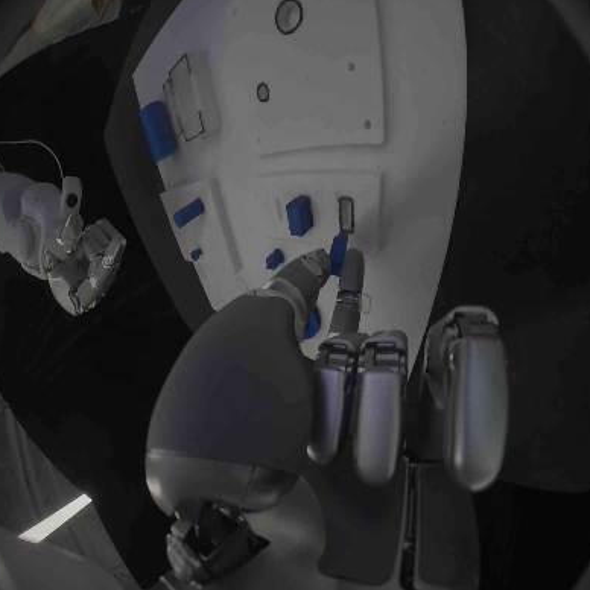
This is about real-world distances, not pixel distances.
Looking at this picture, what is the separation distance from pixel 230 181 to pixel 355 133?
14.1 cm

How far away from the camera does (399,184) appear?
0.403 feet

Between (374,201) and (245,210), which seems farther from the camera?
(245,210)

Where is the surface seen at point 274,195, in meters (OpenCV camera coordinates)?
(-0.018, -0.071, 0.176)

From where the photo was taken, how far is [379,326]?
0.195 meters

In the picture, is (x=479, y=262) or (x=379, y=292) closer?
(x=479, y=262)

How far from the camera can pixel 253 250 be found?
24.5cm

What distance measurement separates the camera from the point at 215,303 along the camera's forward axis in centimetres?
39.8

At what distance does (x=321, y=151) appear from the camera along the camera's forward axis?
0.462ft

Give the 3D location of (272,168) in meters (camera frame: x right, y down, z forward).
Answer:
(-0.020, -0.090, 0.170)

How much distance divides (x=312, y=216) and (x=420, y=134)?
0.312ft

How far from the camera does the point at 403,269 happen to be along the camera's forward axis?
5.97 inches

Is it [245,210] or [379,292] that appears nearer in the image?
[379,292]

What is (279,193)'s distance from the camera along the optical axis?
0.565 feet

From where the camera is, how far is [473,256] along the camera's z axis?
4.50 inches

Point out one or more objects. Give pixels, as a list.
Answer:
- small blue pin [339, 251]

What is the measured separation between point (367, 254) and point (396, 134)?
0.079 metres

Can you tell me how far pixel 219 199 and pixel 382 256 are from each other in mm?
182
